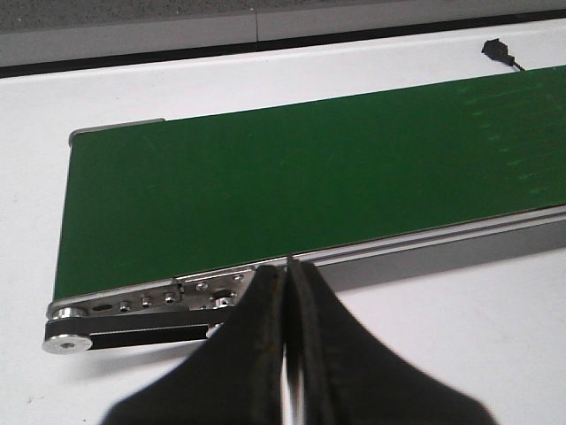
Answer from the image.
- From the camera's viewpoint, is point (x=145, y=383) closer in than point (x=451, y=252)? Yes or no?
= yes
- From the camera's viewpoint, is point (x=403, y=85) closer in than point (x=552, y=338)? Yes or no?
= no
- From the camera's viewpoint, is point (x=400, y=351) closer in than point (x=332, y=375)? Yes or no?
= no
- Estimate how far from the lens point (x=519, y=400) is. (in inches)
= 11.9
